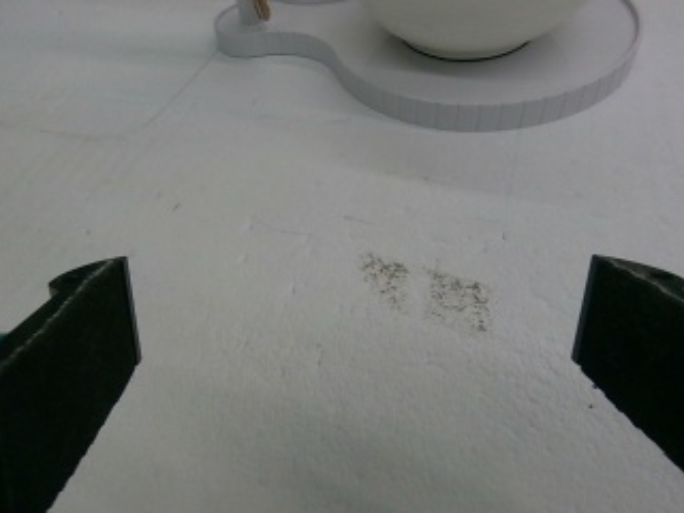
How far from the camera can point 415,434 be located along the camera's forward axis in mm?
147

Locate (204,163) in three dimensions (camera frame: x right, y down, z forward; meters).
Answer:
(-0.073, -0.049, 0.239)

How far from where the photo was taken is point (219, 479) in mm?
142

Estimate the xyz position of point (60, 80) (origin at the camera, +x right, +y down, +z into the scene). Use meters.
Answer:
(-0.200, -0.126, 0.314)

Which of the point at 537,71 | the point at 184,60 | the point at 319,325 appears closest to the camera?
the point at 319,325

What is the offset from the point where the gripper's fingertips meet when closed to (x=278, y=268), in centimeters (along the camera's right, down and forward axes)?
(-2.6, -0.1, 8.0)

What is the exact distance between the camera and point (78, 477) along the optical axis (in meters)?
0.145

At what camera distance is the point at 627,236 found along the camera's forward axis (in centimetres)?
18.9

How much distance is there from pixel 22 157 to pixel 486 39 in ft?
0.864

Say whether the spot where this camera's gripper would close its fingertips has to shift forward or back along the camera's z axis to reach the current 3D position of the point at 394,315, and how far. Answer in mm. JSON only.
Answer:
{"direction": "forward", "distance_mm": 62}

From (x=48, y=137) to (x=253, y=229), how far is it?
164mm

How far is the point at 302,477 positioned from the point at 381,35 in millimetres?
242

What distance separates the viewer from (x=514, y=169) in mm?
216

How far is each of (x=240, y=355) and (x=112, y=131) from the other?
17.9 cm

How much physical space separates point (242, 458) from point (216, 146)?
0.165m

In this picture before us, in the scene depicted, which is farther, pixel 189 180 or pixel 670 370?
pixel 189 180

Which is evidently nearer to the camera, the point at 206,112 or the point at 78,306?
the point at 78,306

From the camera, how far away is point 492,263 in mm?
185

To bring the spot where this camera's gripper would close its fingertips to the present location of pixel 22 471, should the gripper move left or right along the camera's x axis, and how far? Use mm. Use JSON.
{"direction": "left", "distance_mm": 41}

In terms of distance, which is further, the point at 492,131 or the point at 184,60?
the point at 184,60

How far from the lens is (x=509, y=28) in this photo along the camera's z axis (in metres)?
0.217

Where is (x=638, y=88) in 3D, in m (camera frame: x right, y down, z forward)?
(0.148, -0.084, 0.244)

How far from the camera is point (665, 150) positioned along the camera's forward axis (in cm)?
21.6

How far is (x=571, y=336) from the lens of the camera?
0.164m

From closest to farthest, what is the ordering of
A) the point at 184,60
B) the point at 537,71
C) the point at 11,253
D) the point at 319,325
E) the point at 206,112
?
the point at 319,325 < the point at 11,253 < the point at 537,71 < the point at 206,112 < the point at 184,60

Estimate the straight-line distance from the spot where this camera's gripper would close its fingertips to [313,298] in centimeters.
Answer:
7.1

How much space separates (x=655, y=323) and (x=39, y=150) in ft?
1.000
